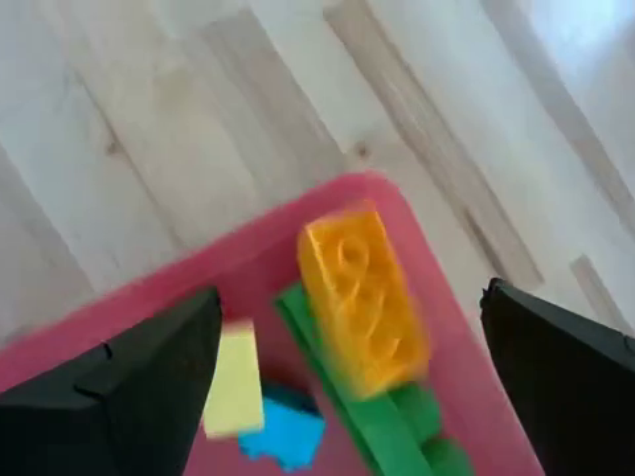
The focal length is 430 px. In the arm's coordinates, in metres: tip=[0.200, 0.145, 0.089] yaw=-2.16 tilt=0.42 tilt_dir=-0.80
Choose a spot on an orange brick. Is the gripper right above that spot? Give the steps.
Orange brick: at (363, 303)
Where the gripper would land: (335, 291)
Offset right in the picture ≈ 0.011 m
Offset up in the picture ≈ -0.004 m
Picture right, in the arm's axes = (cos(yaw), sin(yaw)) = (cos(-2.16), sin(-2.16)) = (-0.556, -0.831)
Picture up, in the arm's axes = (-sin(yaw), cos(yaw)) = (0.831, -0.556)
Move = offset right * picture right + offset up * picture up = 0.011 * (-0.556, -0.831) + (-0.004) * (0.831, -0.556) = (-0.009, -0.007) m
Goal = tip + move = (0.200, 0.145) + (-0.009, -0.007) = (0.191, 0.138) m
Length of the move = sqrt((-0.009)^2 + (-0.007)^2) = 0.011 m
Lined up (within 0.02 m)? 0.011 < 0.02, so yes
